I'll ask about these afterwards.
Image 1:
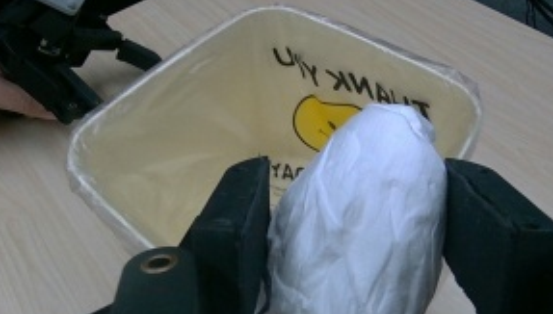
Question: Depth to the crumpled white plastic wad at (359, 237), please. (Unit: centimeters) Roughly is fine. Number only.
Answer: 8

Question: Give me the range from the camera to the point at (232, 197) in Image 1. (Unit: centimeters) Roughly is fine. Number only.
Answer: 8

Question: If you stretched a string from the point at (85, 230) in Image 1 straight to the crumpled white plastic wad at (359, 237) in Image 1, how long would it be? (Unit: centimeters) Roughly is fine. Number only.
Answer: 32

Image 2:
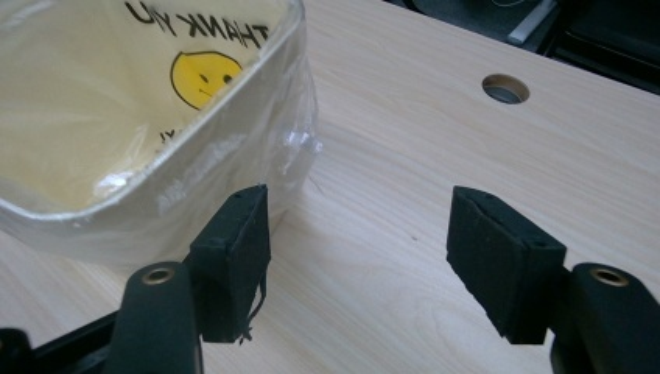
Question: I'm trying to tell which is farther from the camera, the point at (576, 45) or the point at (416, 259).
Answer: point at (576, 45)

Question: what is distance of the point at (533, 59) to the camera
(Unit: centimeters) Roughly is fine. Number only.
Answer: 39

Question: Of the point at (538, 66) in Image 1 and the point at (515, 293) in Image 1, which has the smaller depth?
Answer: point at (515, 293) in Image 1

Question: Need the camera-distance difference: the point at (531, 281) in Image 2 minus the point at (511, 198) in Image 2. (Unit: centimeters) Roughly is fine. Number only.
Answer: -21

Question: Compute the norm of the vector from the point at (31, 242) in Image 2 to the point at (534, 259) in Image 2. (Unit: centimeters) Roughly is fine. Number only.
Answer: 17

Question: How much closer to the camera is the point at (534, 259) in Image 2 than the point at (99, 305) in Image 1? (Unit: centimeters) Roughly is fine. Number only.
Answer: 24

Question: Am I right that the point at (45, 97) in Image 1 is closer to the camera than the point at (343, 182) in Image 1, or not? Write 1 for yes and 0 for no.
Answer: 0

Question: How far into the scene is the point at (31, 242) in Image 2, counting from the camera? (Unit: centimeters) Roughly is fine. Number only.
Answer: 13

